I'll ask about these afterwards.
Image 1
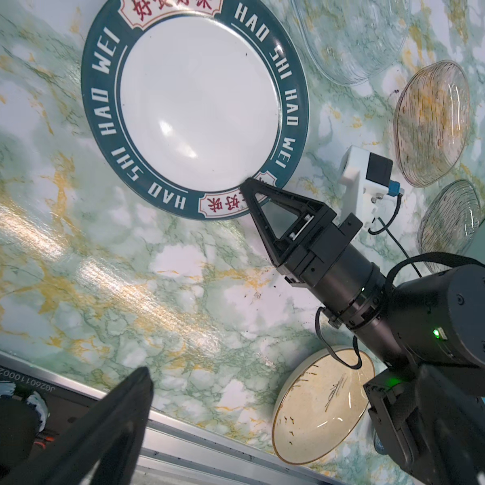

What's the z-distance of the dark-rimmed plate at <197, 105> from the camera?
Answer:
24.2 centimeters
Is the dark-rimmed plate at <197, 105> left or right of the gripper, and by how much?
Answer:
Left: 7.2 centimeters
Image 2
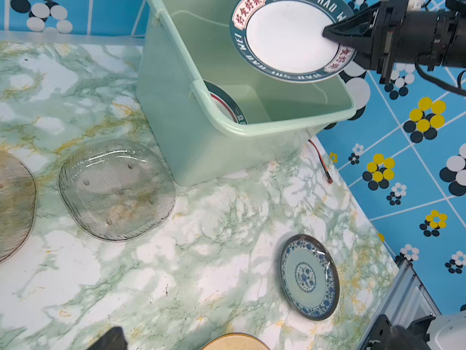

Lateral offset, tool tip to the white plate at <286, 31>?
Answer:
Right: 5.1 centimeters
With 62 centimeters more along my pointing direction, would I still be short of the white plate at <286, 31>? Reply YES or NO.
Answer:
NO
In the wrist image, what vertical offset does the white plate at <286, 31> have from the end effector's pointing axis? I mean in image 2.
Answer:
Up: 10.4 centimeters
